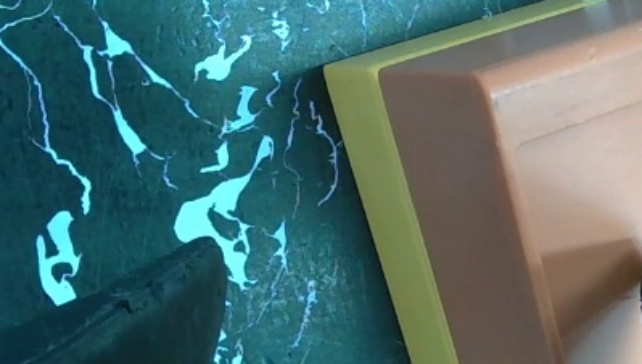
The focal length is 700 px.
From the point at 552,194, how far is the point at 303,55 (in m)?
0.15

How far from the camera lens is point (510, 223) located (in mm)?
132

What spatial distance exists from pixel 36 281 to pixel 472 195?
0.18m

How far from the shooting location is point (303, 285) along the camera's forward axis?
279 millimetres

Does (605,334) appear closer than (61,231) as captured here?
Yes

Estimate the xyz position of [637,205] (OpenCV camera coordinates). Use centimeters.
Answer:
(6.5, 0.5, 13.5)

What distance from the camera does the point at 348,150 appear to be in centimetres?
26.3

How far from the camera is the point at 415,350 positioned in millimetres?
267

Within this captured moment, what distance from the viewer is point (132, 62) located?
254mm

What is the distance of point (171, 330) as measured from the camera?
0.409 ft

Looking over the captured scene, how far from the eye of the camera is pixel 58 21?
247mm

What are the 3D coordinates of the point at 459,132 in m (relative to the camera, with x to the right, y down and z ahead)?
(0.028, -0.010, 0.138)

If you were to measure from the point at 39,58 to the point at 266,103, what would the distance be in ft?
0.25

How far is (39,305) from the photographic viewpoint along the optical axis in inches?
10.30

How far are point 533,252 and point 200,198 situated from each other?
15.9cm

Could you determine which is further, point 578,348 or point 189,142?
point 189,142

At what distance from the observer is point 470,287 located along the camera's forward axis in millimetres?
165

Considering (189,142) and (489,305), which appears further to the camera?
(189,142)

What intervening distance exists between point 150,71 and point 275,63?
0.04m

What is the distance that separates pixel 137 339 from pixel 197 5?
168mm

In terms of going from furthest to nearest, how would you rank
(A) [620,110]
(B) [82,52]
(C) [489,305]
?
(B) [82,52]
(C) [489,305]
(A) [620,110]

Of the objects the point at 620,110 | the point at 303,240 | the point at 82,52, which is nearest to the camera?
the point at 620,110

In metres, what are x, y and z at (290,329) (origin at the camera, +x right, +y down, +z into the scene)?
(-0.011, 0.058, 0.281)
